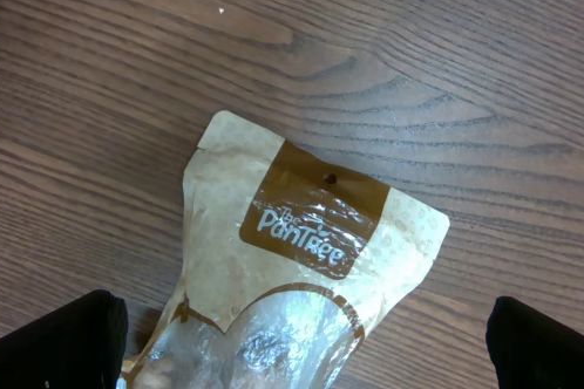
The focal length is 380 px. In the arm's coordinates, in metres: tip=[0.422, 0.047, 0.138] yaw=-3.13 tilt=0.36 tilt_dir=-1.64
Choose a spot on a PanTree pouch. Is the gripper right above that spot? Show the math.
PanTree pouch: pixel (311, 243)
Spot straight below the gripper: (296, 218)
Offset right in the picture ≈ 0.009 m
Offset up in the picture ≈ -0.015 m
Picture right, in the arm's axes = (cos(yaw), sin(yaw)) = (cos(-3.13), sin(-3.13)) = (-1.000, -0.012)
Picture up, in the arm's axes = (-sin(yaw), cos(yaw)) = (0.012, -1.000)
Move = offset right * picture right + offset up * picture up = 0.009 * (-1.000, -0.012) + (-0.015) * (0.012, -1.000) = (-0.009, 0.015) m
Goal = tip + move = (0.422, 0.047) + (-0.009, 0.015) = (0.413, 0.062) m
Distance to move = sqrt((-0.009)^2 + 0.015^2) = 0.017 m
Lined up (within 0.02 m)? 0.017 < 0.02, so yes
